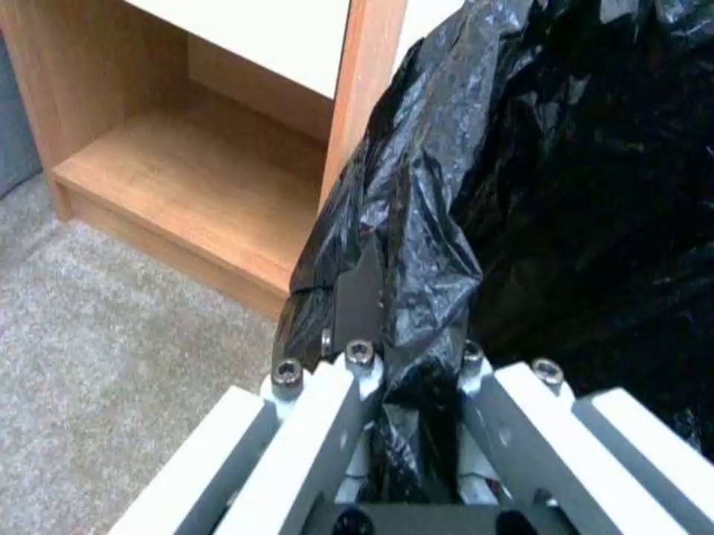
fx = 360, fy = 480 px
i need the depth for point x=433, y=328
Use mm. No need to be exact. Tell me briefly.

Close to 98 millimeters.

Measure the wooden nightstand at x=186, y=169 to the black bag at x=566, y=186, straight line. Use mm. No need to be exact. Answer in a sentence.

It's about 533 millimeters.

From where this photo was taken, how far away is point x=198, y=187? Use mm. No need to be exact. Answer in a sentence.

The depth is 546 millimeters.

